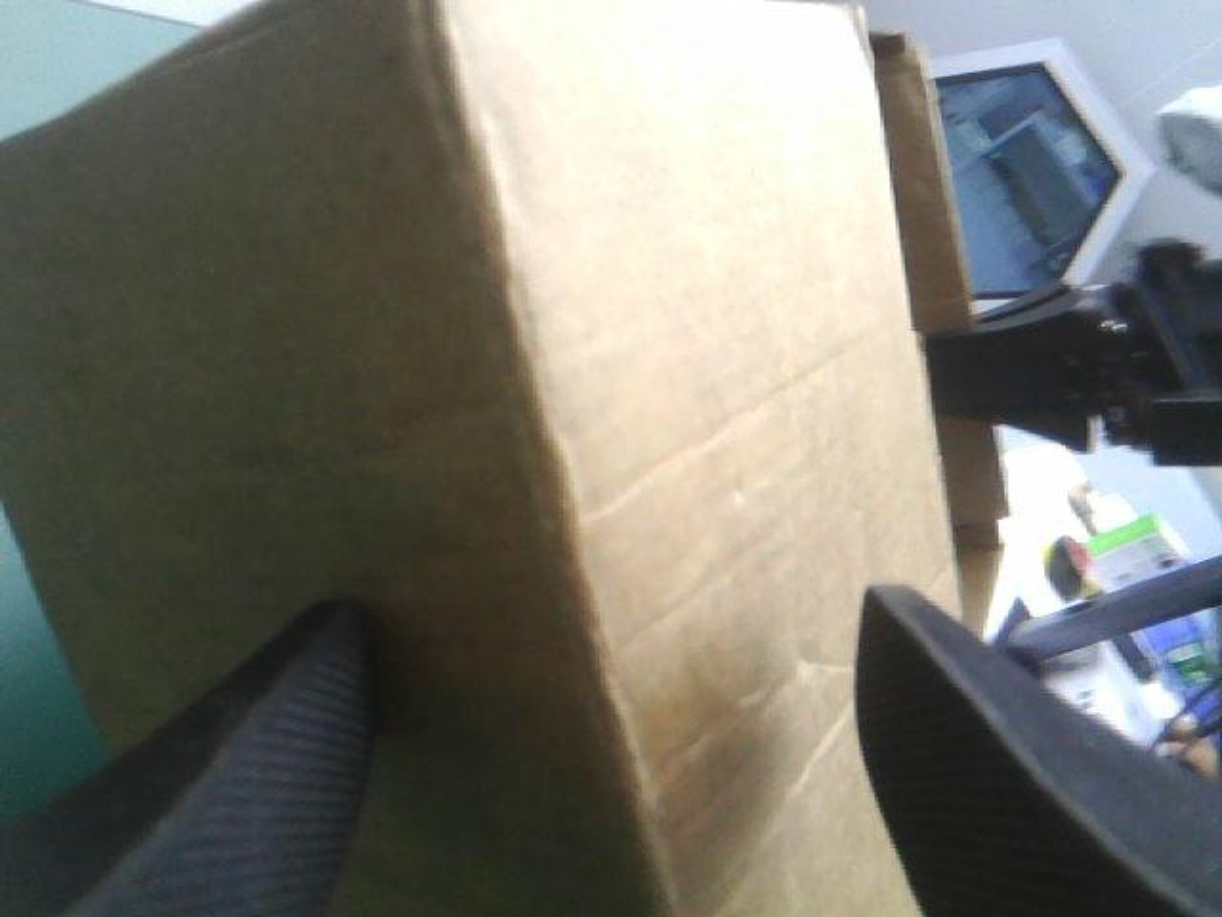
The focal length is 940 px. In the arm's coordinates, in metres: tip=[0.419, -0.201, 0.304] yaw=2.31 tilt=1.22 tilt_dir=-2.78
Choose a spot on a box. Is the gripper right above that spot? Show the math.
Box: at (485, 319)
Going straight down, the gripper lands at: (615, 659)
Gap right in the image ≈ -0.040 m
Gap up in the image ≈ 0.017 m
Image right, in the arm's axes = (cos(yaw), sin(yaw)) = (cos(2.31), sin(2.31)) = (-0.674, 0.739)
Image up, in the arm's axes = (-sin(yaw), cos(yaw)) = (-0.739, -0.674)
Move = gap right · image right + gap up · image up = -0.040 · (-0.674, 0.739) + 0.017 · (-0.739, -0.674) = (0.014, -0.041) m
Goal = tip + move = (0.419, -0.201) + (0.014, -0.041) = (0.433, -0.242) m
Length of the move = √(0.014² + (-0.041)²) = 0.043 m
Lined up (within 0.02 m)? 0.043 ≥ 0.02, so no
